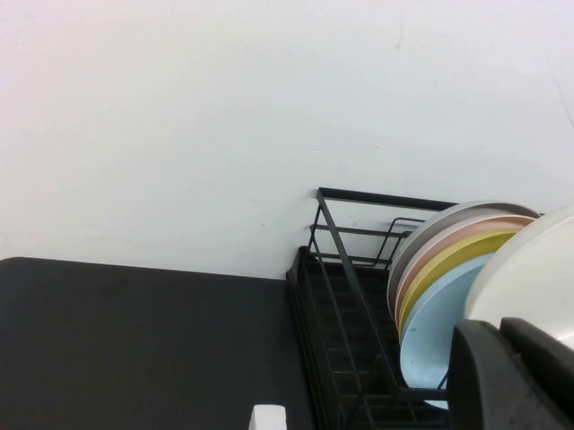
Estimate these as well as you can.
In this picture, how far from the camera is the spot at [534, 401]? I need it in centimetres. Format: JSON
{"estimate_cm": 7.9}

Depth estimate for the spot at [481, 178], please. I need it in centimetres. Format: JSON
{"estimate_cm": 67.2}

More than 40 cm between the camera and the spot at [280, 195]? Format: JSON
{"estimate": true}

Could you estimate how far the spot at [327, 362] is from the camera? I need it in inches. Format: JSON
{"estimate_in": 22.1}

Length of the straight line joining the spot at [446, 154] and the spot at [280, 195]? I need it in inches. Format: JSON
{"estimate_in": 8.0}

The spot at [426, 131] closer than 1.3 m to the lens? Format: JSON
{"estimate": true}

